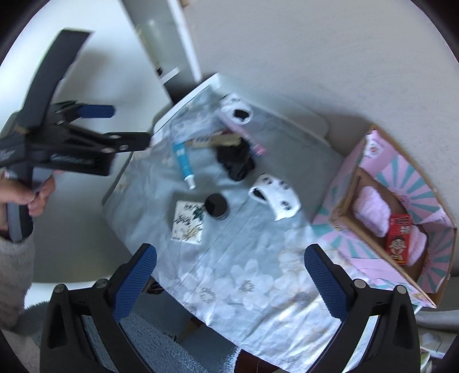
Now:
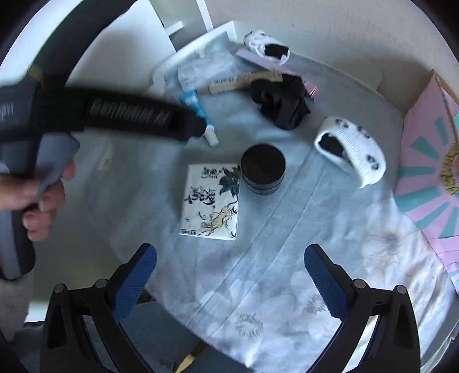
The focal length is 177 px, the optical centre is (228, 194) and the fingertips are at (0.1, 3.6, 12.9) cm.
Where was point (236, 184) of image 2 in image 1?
[202, 214]
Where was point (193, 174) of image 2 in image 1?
[179, 207]
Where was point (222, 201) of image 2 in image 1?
[194, 223]
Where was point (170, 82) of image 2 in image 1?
[166, 132]
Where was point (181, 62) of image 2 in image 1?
[174, 116]
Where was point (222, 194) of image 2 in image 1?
[194, 219]
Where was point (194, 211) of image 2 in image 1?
[179, 227]
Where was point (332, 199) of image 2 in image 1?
[260, 225]
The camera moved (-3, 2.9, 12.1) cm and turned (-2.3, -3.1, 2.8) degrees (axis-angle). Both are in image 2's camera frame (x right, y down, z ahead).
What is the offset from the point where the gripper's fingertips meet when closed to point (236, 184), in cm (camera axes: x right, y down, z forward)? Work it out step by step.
In image 1: (202, 214)
Lens distortion: small
Corrected for the turn = (202, 214) rotated by (2.3, 3.1, -2.8) degrees = (213, 208)
Disparity in y = 208 − 184 = 24 px
Pixels from centre = 208 − 194 = 14 px
Depth = (focal length × move down − pixels from centre × move ahead) / disparity = (177 × 2.9 − 14 × 12.1) / 24 = (513.3 − 169.4) / 24 = 343.9 / 24 = 14.3 cm
Right of the camera = (x − centre x) × depth / focal length = (236 − 228) × 14.3 / 177 = 0.6 cm
Down from the camera = (y − centre y) × depth / focal length = (184 − 194) × 14.3 / 177 = -0.8 cm
From the fingertips = (right, down, depth) − fingertips = (0.6, -0.8, 14.3) − (0.1, 3.6, 12.9) = (0.5, -4.4, 1.4) cm
Would the fingertips close on that exact spot? no
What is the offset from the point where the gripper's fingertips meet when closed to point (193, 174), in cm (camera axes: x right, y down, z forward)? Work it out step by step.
In image 1: (179, 207)
Lens distortion: small
Corrected for the turn = (179, 207) rotated by (2.3, 3.1, -2.8) degrees = (190, 202)
Disparity in y = 202 − 174 = 28 px
Pixels from centre = 202 − 194 = 8 px
Depth = (focal length × move down − pixels from centre × move ahead) / disparity = (177 × 2.9 − 8 × 12.1) / 28 = (513.3 − 96.8) / 28 = 416.5 / 28 = 14.9 cm
Right of the camera = (x − centre x) × depth / focal length = (193 − 228) × 14.9 / 177 = -2.9 cm
Down from the camera = (y − centre y) × depth / focal length = (174 − 194) × 14.9 / 177 = -1.7 cm
From the fingertips = (right, down, depth) − fingertips = (-2.9, -1.7, 14.9) − (0.1, 3.6, 12.9) = (-3.0, -5.3, 2.0) cm
Would the fingertips close on that exact spot? no
